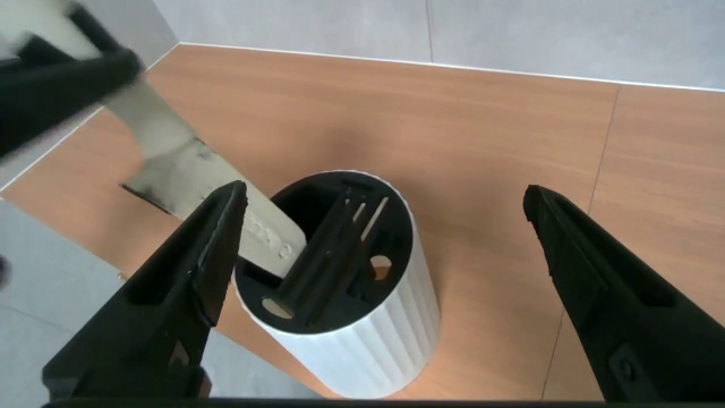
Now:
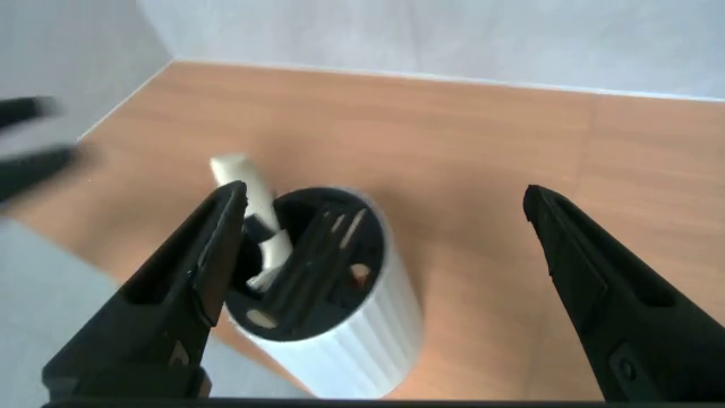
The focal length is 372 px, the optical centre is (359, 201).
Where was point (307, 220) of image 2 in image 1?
[327, 207]
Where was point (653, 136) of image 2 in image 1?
[677, 132]
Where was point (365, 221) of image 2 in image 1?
[388, 210]
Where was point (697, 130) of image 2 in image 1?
[724, 127]
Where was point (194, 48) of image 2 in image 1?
[201, 32]
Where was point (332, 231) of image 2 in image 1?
[353, 220]
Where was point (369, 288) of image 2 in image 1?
[395, 281]
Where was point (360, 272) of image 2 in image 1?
[381, 264]
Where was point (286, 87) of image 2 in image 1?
[295, 75]
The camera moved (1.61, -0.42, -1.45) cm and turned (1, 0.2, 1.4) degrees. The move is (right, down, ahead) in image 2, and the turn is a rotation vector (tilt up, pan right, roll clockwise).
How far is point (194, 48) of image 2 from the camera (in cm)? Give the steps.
Match in image 1: (201, 32)
Lens distortion: small
Corrected for the turn = (201, 32) rotated by (-1, -0.2, -1.4) degrees = (197, 43)
Shift in y = 43 - 48 = -5 px, too small to triangulate
Depth by eye ~ 102.4 cm
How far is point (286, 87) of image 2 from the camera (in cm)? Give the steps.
Match in image 1: (295, 75)
Lens distortion: small
Corrected for the turn = (295, 75) rotated by (-1, -0.2, -1.4) degrees = (291, 84)
Shift in x = 291 - 286 = 5 px, too small to triangulate
Depth by eye ~ 88.0 cm
